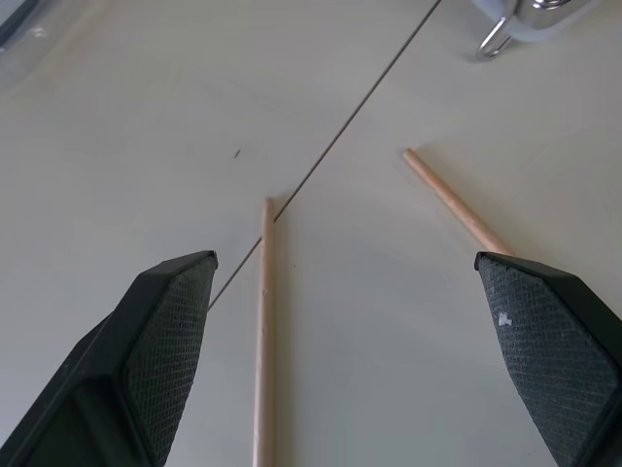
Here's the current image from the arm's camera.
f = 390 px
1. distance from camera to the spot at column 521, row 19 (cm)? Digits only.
14.0
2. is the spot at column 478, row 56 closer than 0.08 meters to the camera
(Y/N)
N.
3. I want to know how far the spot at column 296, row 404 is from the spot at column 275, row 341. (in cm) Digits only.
2.4
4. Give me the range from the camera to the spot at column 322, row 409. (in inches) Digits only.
5.4
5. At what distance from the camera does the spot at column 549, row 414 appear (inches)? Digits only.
2.8
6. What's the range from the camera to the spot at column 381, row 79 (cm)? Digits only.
16.6
